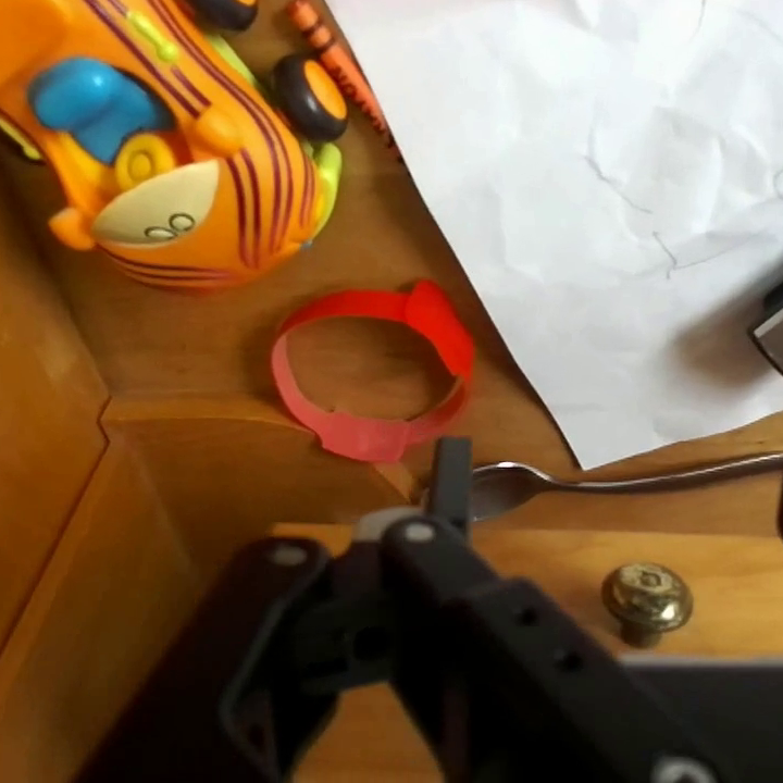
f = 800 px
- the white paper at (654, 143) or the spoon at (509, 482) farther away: The spoon
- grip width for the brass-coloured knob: 19 mm
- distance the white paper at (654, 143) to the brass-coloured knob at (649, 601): 164 mm
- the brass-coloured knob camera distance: 192 mm
